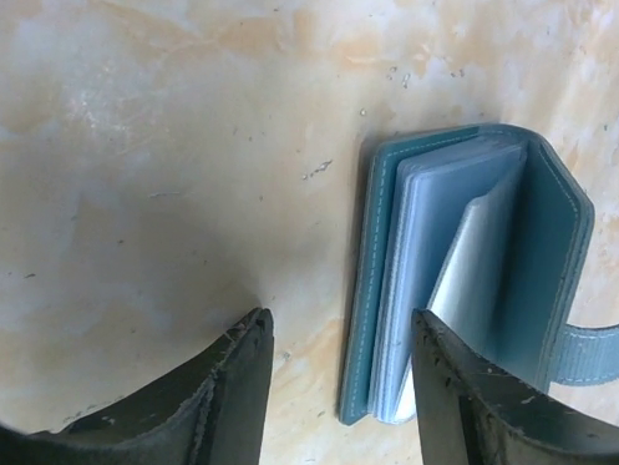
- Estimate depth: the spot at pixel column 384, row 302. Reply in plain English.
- Its depth is about 16.9 centimeters.
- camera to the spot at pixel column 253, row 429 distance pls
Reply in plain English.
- Its depth is about 11.7 centimeters.
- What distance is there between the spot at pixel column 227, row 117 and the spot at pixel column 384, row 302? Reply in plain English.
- Just about 7.8 centimeters.
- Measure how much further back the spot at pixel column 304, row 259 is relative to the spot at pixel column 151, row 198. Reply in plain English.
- Estimated 3.8 centimeters.
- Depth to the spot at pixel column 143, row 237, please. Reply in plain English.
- About 12.1 centimeters from the camera.
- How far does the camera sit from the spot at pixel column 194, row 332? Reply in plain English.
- Approximately 13.9 centimeters.
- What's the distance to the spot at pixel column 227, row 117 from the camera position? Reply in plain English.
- Around 12.5 centimeters.
